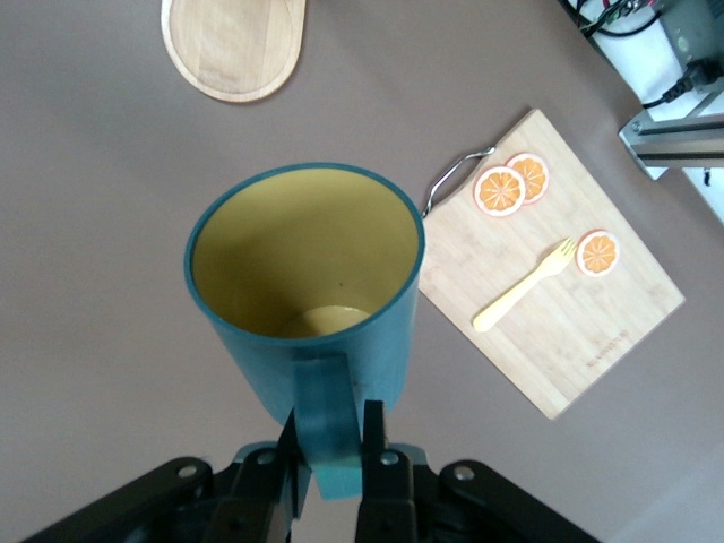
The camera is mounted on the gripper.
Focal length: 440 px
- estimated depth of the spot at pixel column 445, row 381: 578 mm.
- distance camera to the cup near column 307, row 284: 214 mm.
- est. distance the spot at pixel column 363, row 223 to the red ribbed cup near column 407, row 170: No red ribbed cup visible.
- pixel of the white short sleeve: Not in view.
